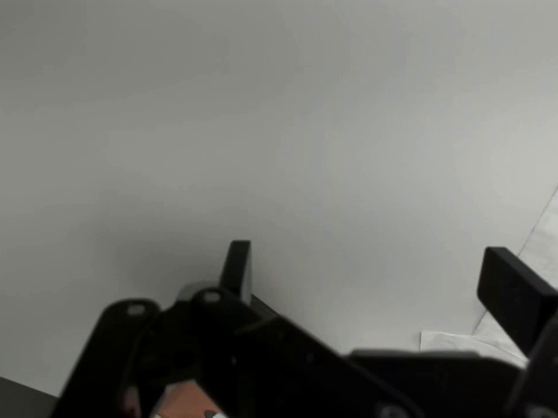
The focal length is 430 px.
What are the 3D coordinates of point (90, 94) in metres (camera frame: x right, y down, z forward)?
(-0.195, -0.119, 0.447)

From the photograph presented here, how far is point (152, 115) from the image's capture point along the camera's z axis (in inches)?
17.35

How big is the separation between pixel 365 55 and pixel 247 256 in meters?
0.283

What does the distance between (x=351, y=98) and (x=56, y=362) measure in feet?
1.972

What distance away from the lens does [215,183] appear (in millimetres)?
459

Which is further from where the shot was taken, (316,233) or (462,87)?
(316,233)

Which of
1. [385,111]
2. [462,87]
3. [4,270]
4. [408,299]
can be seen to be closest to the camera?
[462,87]

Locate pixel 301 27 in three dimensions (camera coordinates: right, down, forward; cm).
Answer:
(2.0, -15.7, 36.9)

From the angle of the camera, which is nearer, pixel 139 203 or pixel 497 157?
pixel 497 157

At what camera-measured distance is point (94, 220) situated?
1.714ft

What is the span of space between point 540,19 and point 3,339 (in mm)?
798

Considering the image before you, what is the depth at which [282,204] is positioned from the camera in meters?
0.451

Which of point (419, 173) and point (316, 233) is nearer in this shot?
point (419, 173)

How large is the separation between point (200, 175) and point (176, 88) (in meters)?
0.092

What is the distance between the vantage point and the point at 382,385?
75 mm

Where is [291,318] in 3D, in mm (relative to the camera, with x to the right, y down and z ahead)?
(15, 134, 519)

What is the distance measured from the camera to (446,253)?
433 mm

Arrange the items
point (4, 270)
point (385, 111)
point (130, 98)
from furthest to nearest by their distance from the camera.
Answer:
point (4, 270) > point (130, 98) > point (385, 111)

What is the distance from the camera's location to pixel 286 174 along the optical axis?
43.5 cm

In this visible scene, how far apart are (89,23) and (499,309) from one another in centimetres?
42.8

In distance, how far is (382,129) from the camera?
15.41 inches

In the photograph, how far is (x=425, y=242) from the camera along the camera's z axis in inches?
17.03

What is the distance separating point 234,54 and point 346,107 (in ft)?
0.371
